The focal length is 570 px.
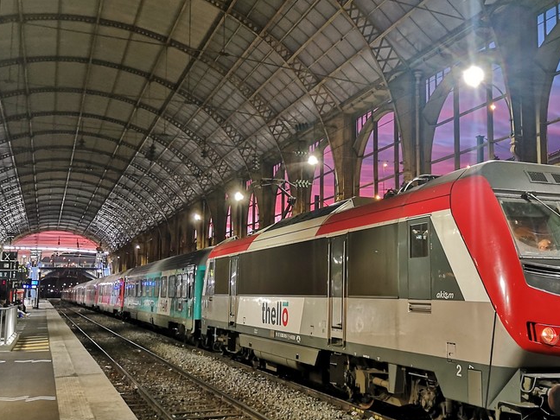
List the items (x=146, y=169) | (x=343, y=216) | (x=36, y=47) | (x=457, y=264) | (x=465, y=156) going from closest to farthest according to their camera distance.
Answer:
(x=457, y=264)
(x=343, y=216)
(x=465, y=156)
(x=36, y=47)
(x=146, y=169)

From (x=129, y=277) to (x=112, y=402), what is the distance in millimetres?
28674

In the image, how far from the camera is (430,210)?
7.34 m

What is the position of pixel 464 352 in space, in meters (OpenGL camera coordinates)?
(2.14, -1.65, -6.37)

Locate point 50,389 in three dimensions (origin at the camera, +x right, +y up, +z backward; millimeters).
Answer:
(-4599, -3633, -11899)

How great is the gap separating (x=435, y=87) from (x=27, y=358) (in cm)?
1709

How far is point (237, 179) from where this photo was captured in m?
43.2

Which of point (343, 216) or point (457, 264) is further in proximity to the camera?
point (343, 216)

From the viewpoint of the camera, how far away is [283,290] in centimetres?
1226

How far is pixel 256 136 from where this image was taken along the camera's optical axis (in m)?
36.9

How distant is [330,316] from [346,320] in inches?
24.5

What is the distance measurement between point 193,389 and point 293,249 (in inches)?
155

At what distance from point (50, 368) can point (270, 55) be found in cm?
1882

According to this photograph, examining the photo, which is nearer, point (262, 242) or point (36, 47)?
point (262, 242)

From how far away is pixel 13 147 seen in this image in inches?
1990

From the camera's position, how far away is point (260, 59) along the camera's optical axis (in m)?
29.6

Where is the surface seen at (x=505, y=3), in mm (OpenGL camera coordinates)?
(6749, 6153, -16731)

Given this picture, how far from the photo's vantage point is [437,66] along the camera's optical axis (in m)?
21.8

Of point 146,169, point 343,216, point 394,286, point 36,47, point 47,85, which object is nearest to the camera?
point 394,286

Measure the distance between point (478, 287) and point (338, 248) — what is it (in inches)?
151

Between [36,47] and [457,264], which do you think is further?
[36,47]

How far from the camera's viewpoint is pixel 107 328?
3447cm

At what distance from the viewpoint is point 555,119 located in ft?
53.2
